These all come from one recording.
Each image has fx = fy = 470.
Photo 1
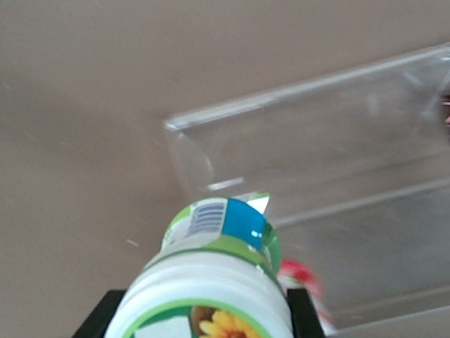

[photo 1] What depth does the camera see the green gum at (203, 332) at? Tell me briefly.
Approximately 12 cm.

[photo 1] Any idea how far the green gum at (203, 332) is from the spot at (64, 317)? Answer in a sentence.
That's roughly 38 cm.

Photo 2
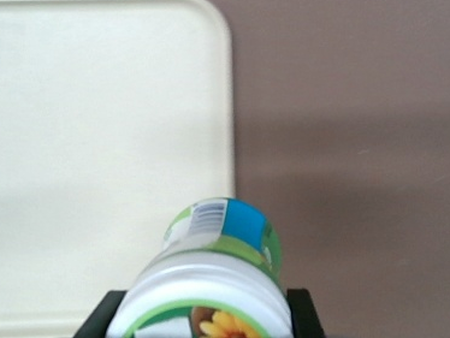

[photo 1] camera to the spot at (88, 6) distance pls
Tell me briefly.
Maybe 38 cm.

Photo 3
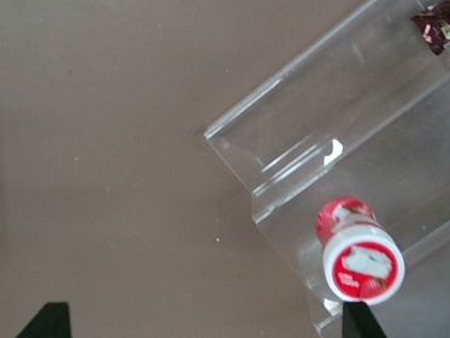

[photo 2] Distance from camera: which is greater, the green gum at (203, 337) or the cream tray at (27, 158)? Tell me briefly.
The cream tray.

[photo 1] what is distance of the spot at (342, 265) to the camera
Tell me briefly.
Approximately 42 cm.

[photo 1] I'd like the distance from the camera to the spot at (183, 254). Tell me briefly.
14 cm from the camera.

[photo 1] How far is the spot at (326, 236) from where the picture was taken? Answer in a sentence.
That's 42 cm.

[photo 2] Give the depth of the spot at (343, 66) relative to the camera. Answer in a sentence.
The camera is 35 cm from the spot at (343, 66).

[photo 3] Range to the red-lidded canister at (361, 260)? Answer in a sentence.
The depth is 32 cm.

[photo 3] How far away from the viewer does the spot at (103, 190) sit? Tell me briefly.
Roughly 51 cm.

